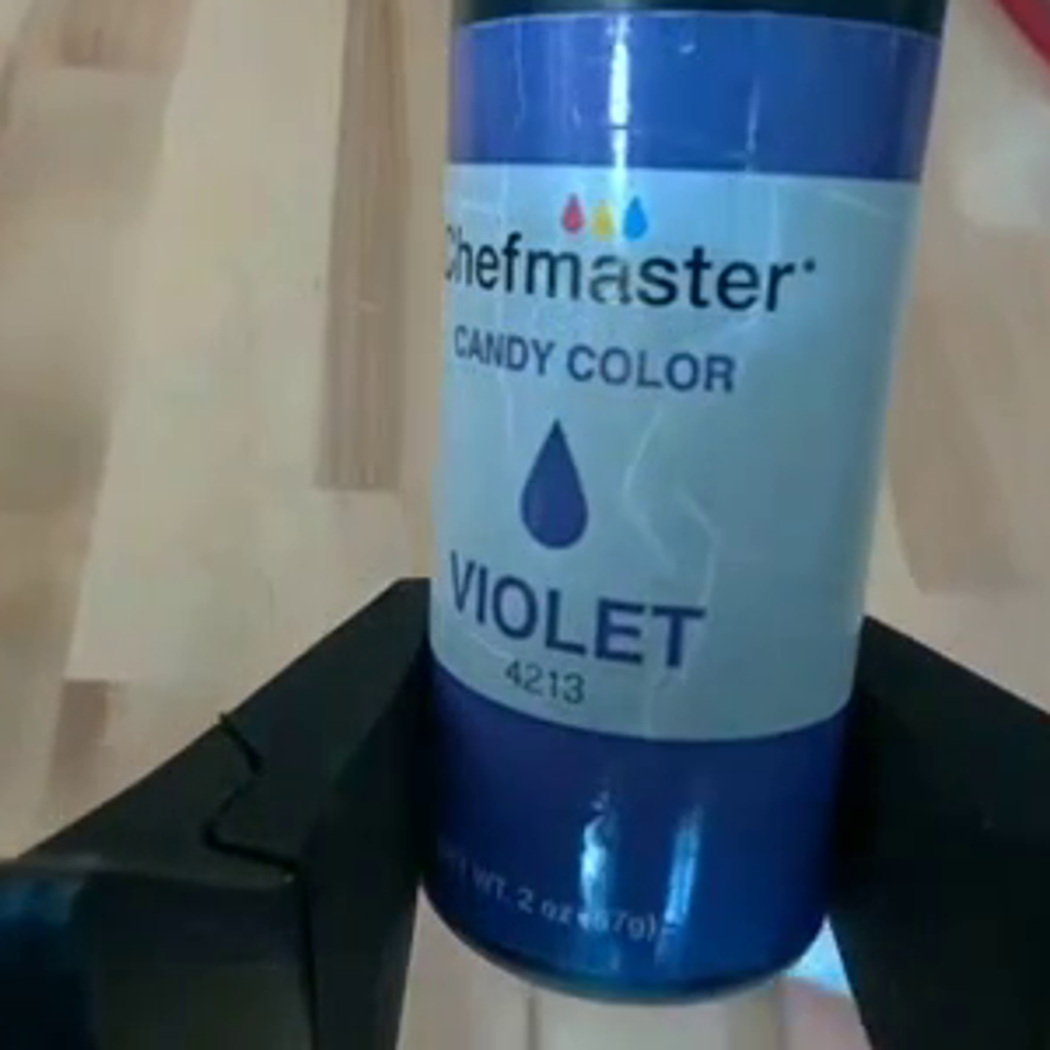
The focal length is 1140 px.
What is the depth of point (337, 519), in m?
0.241
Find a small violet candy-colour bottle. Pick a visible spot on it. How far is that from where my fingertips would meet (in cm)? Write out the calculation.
Where the fingertips would meet: at (608, 633), depth ≈ 11.0 cm
Small violet candy-colour bottle: at (673, 390), depth ≈ 7.3 cm
Ahead = object depth − fingertip depth = 7.3 − 11.0 = -3.7 cm
Right of the fingertips ≈ 0.1 cm
Down from the fingertips ≈ -2.2 cm
Total distance = √(ahead² + right² + down²) = √((-3.7)² + 0.1² + (-2.2)²) = 4.3 cm
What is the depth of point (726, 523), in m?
0.075
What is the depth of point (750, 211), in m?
0.071
